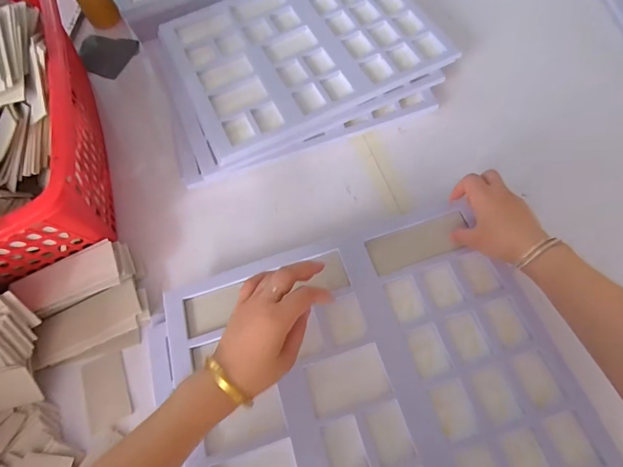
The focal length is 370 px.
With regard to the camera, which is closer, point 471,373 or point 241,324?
point 241,324

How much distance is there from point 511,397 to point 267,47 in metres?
0.641

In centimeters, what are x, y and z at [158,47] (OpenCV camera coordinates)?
(-28.3, -34.6, 71.6)

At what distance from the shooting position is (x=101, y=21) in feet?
2.637

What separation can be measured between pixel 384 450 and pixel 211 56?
660mm

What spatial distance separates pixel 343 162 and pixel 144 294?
13.91 inches

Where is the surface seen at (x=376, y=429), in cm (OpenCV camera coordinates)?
(7.1, 21.1, 38.6)

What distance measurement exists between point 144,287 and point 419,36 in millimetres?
594

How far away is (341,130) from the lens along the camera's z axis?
0.606 m

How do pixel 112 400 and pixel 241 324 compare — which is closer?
pixel 241 324

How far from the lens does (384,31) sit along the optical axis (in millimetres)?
645

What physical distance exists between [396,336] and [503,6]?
0.718 meters

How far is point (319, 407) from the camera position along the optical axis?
40.4 cm

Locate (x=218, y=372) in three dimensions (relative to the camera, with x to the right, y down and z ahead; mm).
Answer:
(-82, 124, 328)

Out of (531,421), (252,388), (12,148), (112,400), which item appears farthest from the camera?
(12,148)

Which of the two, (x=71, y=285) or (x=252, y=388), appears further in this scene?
(x=71, y=285)

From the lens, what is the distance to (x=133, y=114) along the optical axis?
2.290ft

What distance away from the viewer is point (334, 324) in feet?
1.462

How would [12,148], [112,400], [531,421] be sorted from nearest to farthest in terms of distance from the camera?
[531,421] → [112,400] → [12,148]

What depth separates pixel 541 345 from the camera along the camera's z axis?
40.6 cm

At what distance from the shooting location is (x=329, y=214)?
57.5 cm

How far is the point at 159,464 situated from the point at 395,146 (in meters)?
0.517

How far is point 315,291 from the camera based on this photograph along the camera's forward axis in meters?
0.361
